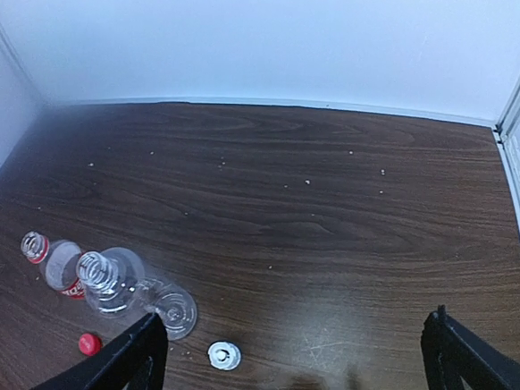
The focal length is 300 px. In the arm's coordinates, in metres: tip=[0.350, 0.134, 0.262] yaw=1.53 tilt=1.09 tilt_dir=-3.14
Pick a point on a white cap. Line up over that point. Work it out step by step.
White cap: pixel (225, 356)
Spot straight below the gripper: (315, 365)
Error right in the picture: about -0.094 m
Error up in the picture: about 0.007 m
Picture right, in the arm's axes = (cos(yaw), sin(yaw)) = (cos(1.53), sin(1.53)) = (0.041, 0.999)
Picture up, in the arm's axes = (-sin(yaw), cos(yaw)) = (-0.999, 0.041)
Move = error right * picture right + error up * picture up = -0.094 * (0.041, 0.999) + 0.007 * (-0.999, 0.041) = (-0.011, -0.094) m
New position = tip + move = (0.350, 0.134) + (-0.011, -0.094) = (0.339, 0.040) m
Length of the move = sqrt((-0.011)^2 + (-0.094)^2) = 0.095 m
Lined up before moving (within 0.02 m)? 0.095 >= 0.02, so no
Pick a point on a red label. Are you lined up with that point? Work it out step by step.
Red label: pixel (76, 291)
Spot straight below the gripper: (315, 365)
Error right in the picture: about -0.262 m
Error up in the picture: about 0.048 m
Picture right, in the arm's axes = (cos(yaw), sin(yaw)) = (cos(1.53), sin(1.53)) = (0.041, 0.999)
Picture up, in the arm's axes = (-sin(yaw), cos(yaw)) = (-0.999, 0.041)
Move = error right * picture right + error up * picture up = -0.262 * (0.041, 0.999) + 0.048 * (-0.999, 0.041) = (-0.059, -0.260) m
New position = tip + move = (0.350, 0.134) + (-0.059, -0.260) = (0.291, -0.126) m
Length of the move = sqrt((-0.059)^2 + (-0.260)^2) = 0.267 m
Lined up (within 0.02 m)? 0.267 >= 0.02, so no
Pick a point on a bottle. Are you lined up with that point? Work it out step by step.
Bottle: pixel (56, 258)
Spot straight below the gripper: (315, 365)
Error right in the picture: about -0.269 m
Error up in the picture: about 0.072 m
Picture right, in the arm's axes = (cos(yaw), sin(yaw)) = (cos(1.53), sin(1.53)) = (0.041, 0.999)
Picture up, in the arm's axes = (-sin(yaw), cos(yaw)) = (-0.999, 0.041)
Move = error right * picture right + error up * picture up = -0.269 * (0.041, 0.999) + 0.072 * (-0.999, 0.041) = (-0.083, -0.266) m
New position = tip + move = (0.350, 0.134) + (-0.083, -0.266) = (0.267, -0.132) m
Length of the move = sqrt((-0.083)^2 + (-0.266)^2) = 0.279 m
Lined up (within 0.02 m)? 0.279 >= 0.02, so no
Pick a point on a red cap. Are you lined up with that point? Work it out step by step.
Red cap: pixel (90, 344)
Spot straight below the gripper: (315, 365)
Error right in the picture: about -0.286 m
Error up in the picture: about -0.006 m (as if seen from straight overhead; perspective puts the point's pixel above the landing spot)
Picture right, in the arm's axes = (cos(yaw), sin(yaw)) = (cos(1.53), sin(1.53)) = (0.041, 0.999)
Picture up, in the arm's axes = (-sin(yaw), cos(yaw)) = (-0.999, 0.041)
Move = error right * picture right + error up * picture up = -0.286 * (0.041, 0.999) + (-0.006) * (-0.999, 0.041) = (-0.006, -0.286) m
New position = tip + move = (0.350, 0.134) + (-0.006, -0.286) = (0.344, -0.152) m
Length of the move = sqrt((-0.006)^2 + (-0.286)^2) = 0.286 m
Lined up (within 0.02 m)? 0.286 >= 0.02, so no
